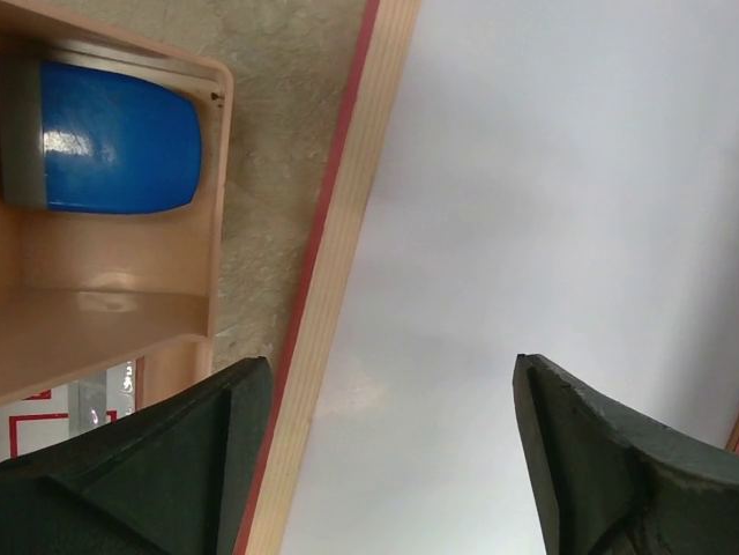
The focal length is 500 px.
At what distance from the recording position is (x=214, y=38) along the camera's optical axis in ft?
0.59

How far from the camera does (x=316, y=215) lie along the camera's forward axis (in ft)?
0.67

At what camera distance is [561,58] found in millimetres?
216

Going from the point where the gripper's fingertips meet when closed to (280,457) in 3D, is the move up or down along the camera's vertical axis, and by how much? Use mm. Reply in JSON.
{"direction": "down", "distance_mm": 55}

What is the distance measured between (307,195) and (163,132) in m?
0.06

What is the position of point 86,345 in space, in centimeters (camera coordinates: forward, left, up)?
(14.5, 7.8, -1.9)

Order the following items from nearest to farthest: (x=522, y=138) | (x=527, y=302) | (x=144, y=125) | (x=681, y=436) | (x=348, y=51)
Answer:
(x=681, y=436) → (x=144, y=125) → (x=348, y=51) → (x=522, y=138) → (x=527, y=302)

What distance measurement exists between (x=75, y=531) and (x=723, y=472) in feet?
0.28

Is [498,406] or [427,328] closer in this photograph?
[427,328]

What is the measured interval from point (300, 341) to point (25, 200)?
107 mm

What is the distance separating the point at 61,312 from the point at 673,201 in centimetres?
28.4

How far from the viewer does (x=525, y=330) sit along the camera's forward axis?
251 millimetres

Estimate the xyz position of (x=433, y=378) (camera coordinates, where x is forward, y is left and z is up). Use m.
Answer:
(0.242, -0.032, -0.050)

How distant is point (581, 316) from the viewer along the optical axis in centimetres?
25.9

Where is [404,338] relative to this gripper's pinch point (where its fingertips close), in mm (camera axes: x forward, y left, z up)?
(84, -9, -2)

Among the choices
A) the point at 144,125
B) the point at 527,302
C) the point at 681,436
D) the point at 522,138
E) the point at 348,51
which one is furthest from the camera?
the point at 527,302

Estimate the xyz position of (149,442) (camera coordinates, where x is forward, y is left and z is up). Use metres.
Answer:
(0.087, 0.037, -0.028)

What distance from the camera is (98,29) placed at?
119 mm

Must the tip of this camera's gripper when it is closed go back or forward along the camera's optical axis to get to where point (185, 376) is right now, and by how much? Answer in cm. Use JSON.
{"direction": "forward", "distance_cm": 2.4}

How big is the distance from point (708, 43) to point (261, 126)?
8.95 inches

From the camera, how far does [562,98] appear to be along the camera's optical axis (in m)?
0.22

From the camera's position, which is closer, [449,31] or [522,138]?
[449,31]

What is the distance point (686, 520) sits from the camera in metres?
0.06

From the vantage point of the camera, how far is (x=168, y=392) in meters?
0.18

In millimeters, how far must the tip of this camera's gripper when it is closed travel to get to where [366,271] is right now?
76

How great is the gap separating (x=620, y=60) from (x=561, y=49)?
0.114 ft

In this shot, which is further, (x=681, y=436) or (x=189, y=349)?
(x=189, y=349)
